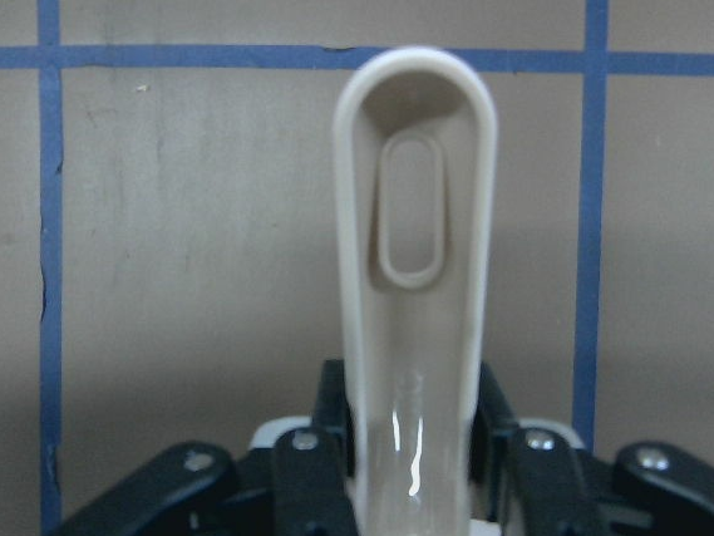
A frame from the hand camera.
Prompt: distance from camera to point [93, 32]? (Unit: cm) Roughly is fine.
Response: 26 cm

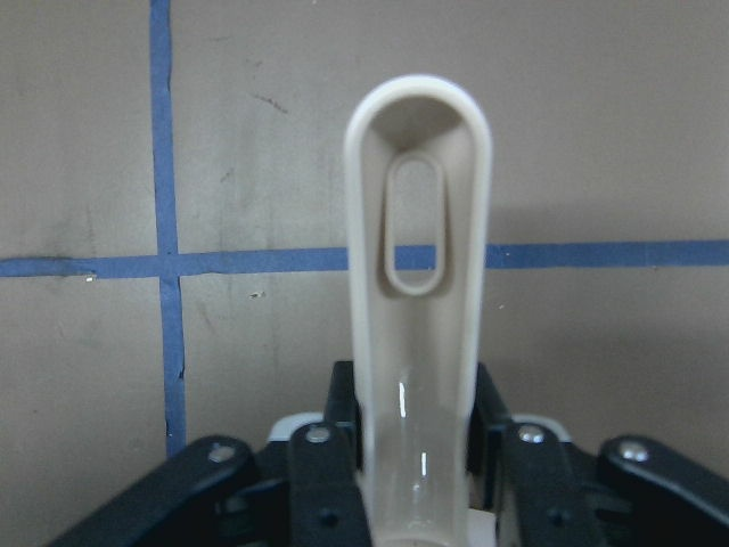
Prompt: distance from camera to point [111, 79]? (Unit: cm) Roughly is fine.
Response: 25 cm

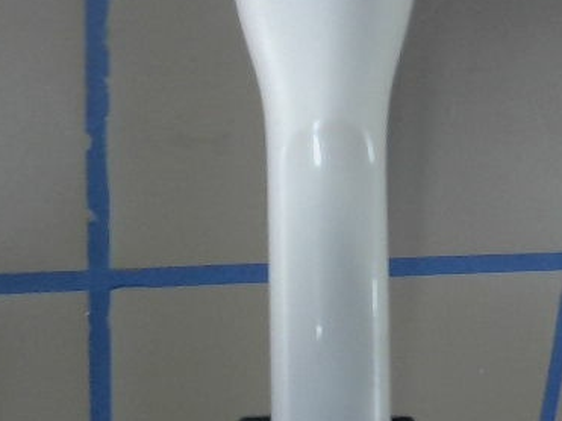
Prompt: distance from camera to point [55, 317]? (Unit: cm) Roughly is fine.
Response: 32 cm

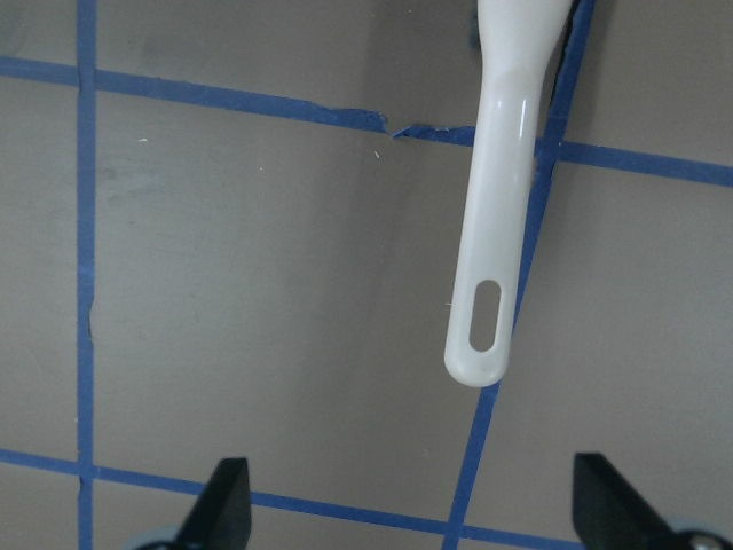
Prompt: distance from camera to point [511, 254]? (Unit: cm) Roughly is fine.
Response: 20 cm

